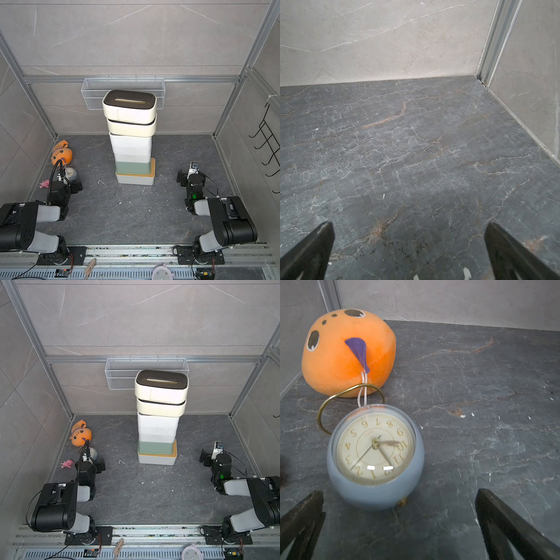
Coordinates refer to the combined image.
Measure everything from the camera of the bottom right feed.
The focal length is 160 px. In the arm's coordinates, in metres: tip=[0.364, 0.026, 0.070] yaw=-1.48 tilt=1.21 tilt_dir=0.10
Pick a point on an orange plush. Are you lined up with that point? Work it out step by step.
Orange plush: pixel (349, 352)
Where the gripper would land, going straight down: (401, 523)
Gap right in the picture ≈ -0.051 m
Gap up in the picture ≈ 0.124 m
Picture right, in the arm's axes = (cos(yaw), sin(yaw)) = (cos(-1.48), sin(-1.48)) = (0.091, -0.996)
Picture up, in the arm's axes = (-sin(yaw), cos(yaw)) = (0.996, 0.091)
Move = gap right · picture right + gap up · picture up = -0.051 · (0.091, -0.996) + 0.124 · (0.996, 0.091) = (0.119, 0.062) m
Target = tip + move = (0.364, 0.026) + (0.119, 0.062) = (0.483, 0.088) m
Distance to move = √(0.119² + 0.062²) = 0.134 m
Lined up (within 0.02 m)? 0.134 ≥ 0.02, so no
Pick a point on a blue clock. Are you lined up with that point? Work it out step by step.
Blue clock: pixel (375, 456)
Where the gripper would land, going straight down: (401, 523)
Gap right in the picture ≈ -0.020 m
Gap up in the picture ≈ 0.035 m
Picture right, in the arm's axes = (cos(yaw), sin(yaw)) = (cos(-1.48), sin(-1.48)) = (0.091, -0.996)
Picture up, in the arm's axes = (-sin(yaw), cos(yaw)) = (0.996, 0.091)
Move = gap right · picture right + gap up · picture up = -0.020 · (0.091, -0.996) + 0.035 · (0.996, 0.091) = (0.033, 0.023) m
Target = tip + move = (0.364, 0.026) + (0.033, 0.023) = (0.397, 0.049) m
Distance to move = √(0.033² + 0.023²) = 0.040 m
Lined up (within 0.02 m)? 0.040 ≥ 0.02, so no
